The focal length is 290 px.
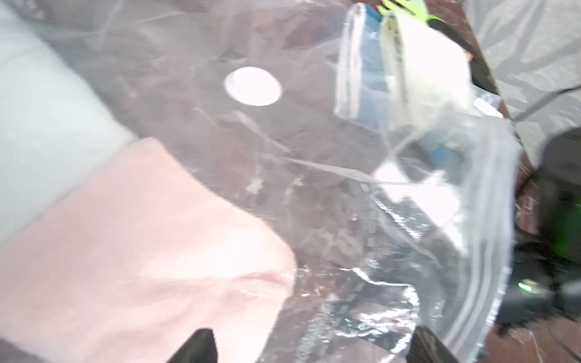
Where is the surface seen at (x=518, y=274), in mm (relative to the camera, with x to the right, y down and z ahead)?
(155, 59, 185)

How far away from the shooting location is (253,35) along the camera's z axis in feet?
1.248

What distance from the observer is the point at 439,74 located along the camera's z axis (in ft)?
1.348

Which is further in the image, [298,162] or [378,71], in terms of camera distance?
[378,71]

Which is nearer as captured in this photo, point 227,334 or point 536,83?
point 227,334

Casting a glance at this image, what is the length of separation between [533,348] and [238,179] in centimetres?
47.4

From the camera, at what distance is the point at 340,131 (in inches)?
15.13

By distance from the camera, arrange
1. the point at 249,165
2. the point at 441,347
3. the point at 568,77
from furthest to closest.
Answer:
the point at 568,77 → the point at 249,165 → the point at 441,347

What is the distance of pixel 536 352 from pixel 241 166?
48.5 centimetres

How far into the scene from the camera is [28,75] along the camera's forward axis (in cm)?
25.4

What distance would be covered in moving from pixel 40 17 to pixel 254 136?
8.93 inches

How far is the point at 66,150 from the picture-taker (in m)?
0.245

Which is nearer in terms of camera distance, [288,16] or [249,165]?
[249,165]

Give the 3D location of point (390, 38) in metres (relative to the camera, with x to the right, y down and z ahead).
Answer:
(0.146, -0.195, 0.407)

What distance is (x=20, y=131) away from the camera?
0.241 metres

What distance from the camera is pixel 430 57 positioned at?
16.17 inches

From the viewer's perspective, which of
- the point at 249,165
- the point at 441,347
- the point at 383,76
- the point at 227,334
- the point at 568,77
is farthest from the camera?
the point at 568,77

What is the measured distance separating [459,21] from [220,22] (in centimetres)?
53.6

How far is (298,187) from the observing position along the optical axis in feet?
1.112

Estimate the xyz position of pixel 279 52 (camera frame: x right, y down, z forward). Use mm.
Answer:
(-14, -163, 388)

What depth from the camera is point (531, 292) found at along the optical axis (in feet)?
0.597

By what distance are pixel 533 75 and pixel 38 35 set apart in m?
0.827

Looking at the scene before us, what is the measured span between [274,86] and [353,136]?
0.121m
